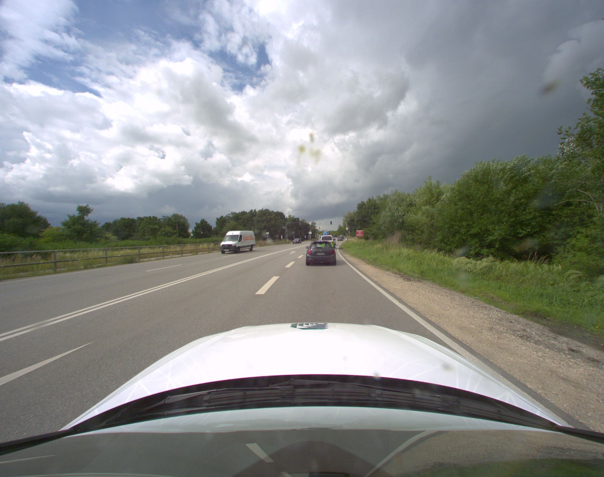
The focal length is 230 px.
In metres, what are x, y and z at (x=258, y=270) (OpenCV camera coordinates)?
(-2.38, 1.63, 11.35)

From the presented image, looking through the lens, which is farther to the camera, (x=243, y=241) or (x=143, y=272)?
(x=243, y=241)

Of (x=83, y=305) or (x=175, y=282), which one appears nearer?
(x=83, y=305)

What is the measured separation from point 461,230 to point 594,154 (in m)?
6.82

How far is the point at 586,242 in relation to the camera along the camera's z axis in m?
6.98

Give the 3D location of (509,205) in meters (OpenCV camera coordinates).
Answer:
(10.71, -1.67, 11.93)

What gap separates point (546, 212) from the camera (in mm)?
12005

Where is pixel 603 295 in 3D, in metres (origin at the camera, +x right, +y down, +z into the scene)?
(6.21, 1.20, 4.72)

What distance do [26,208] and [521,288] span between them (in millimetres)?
72633

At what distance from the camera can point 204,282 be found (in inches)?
324

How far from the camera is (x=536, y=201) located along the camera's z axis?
1152 cm

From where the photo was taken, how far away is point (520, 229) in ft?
38.3

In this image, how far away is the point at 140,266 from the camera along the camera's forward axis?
1426 cm

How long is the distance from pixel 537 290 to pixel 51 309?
11559 millimetres

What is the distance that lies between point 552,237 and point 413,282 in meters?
8.97

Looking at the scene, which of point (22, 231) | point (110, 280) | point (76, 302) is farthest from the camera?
point (22, 231)

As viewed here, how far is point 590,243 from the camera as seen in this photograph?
691cm

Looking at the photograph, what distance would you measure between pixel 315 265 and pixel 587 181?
10.9m

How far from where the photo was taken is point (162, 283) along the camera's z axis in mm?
8251

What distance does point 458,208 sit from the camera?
1442 centimetres

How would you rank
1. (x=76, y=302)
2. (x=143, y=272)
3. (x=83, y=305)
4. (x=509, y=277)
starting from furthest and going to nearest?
1. (x=143, y=272)
2. (x=509, y=277)
3. (x=76, y=302)
4. (x=83, y=305)

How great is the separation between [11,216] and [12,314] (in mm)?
60673

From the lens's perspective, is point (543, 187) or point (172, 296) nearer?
point (172, 296)
